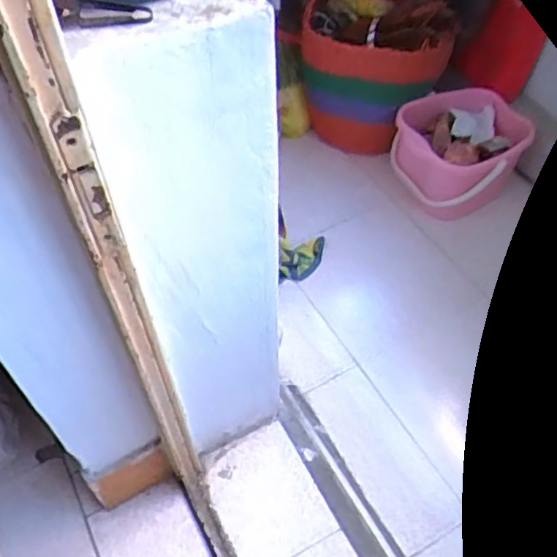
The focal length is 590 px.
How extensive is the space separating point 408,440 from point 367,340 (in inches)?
11.22

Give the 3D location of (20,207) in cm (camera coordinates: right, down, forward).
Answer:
(-25.0, -6.9, 57.2)

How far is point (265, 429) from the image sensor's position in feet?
4.020

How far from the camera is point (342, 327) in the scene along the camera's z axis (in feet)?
4.932

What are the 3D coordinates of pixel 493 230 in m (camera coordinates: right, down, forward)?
(0.570, -0.127, 1.558)

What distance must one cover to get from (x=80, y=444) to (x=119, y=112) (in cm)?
54.6

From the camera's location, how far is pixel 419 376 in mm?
1480

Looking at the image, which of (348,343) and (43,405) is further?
(348,343)

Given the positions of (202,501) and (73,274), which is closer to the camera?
(73,274)

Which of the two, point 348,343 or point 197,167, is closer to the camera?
point 197,167

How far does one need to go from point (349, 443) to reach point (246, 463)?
0.780 ft

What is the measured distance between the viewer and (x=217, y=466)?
118.1 cm

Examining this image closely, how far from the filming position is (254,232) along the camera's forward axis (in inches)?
29.87

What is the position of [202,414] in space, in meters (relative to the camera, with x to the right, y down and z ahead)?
(-0.137, 0.247, 1.065)

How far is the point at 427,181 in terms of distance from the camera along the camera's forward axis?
5.287ft

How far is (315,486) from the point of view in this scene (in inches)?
45.69

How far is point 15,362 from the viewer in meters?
0.709

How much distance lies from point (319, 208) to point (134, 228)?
99.2 cm

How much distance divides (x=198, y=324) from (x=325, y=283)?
0.728 m

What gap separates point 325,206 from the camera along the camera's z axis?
1.636 metres

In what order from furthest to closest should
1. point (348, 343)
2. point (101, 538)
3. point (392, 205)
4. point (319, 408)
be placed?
1. point (392, 205)
2. point (348, 343)
3. point (319, 408)
4. point (101, 538)

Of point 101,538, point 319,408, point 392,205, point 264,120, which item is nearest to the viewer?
point 264,120

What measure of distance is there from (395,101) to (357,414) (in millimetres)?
910
